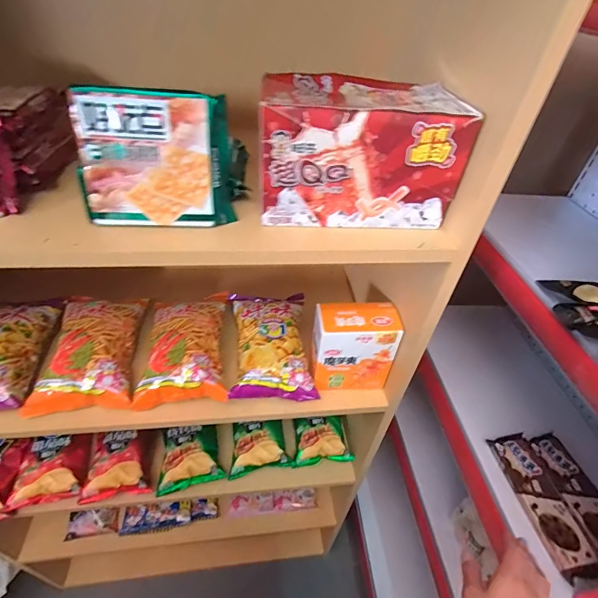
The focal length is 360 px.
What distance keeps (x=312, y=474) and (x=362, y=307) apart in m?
0.47

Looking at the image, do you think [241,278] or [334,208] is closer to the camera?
[334,208]

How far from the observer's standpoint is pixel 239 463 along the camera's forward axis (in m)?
0.78

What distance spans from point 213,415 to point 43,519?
735 millimetres

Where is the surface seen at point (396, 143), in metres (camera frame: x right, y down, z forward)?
(0.093, -0.149, 0.344)

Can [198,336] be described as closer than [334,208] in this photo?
No

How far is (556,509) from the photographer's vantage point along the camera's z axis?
1.907 ft

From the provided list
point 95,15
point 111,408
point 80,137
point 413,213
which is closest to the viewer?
point 80,137

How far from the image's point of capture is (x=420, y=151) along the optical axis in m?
0.35

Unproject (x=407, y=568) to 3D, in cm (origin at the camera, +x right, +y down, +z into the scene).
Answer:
(31.9, 79.5, 106.3)

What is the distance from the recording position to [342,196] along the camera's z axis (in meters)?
0.38

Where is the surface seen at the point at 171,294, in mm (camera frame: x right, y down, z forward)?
(-298, -11, 842)

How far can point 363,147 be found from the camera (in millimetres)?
345

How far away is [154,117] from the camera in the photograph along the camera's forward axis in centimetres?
33.6

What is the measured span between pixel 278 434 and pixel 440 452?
1.357ft

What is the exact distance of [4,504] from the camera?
0.70 meters

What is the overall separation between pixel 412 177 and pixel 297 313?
34.6 centimetres

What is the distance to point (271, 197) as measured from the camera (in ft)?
1.23

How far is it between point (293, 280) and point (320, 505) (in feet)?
2.17

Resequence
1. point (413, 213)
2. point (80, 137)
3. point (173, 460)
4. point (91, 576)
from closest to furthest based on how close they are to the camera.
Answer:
1. point (80, 137)
2. point (413, 213)
3. point (173, 460)
4. point (91, 576)

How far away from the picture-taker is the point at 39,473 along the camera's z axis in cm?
72.0

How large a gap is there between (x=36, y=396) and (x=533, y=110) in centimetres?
69.8

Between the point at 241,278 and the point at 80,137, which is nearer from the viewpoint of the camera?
the point at 80,137
